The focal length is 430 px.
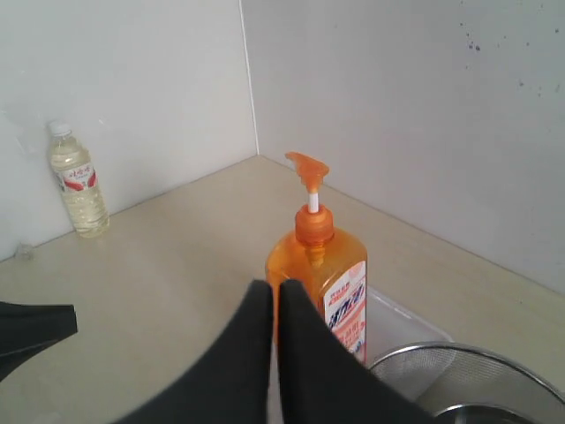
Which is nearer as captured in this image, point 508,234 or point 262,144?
point 508,234

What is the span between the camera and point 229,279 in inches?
27.84

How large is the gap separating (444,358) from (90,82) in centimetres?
69.8

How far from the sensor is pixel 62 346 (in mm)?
620

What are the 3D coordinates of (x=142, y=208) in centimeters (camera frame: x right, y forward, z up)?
(-29.9, 94.2, -3.2)

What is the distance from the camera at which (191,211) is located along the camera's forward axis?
2.971ft

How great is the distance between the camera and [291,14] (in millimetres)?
791

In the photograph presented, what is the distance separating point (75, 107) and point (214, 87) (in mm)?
283

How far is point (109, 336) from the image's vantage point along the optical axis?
631 mm

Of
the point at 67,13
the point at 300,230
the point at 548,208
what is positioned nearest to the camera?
the point at 300,230

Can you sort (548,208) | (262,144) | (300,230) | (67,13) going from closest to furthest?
(300,230) → (548,208) → (67,13) → (262,144)

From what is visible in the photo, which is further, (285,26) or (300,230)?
(285,26)

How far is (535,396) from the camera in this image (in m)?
0.411

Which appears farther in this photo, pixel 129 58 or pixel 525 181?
pixel 129 58

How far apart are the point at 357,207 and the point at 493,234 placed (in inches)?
10.36

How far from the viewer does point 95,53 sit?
0.756 metres

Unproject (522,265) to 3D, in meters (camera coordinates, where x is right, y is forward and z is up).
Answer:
(0.347, 0.633, -0.104)

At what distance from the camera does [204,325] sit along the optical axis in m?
0.631

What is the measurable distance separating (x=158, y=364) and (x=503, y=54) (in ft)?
1.913

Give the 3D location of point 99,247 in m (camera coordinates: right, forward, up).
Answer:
(-0.343, 0.827, -0.103)

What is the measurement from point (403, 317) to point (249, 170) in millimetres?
559

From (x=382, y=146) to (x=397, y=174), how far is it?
2.17 inches

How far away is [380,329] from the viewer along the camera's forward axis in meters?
0.591
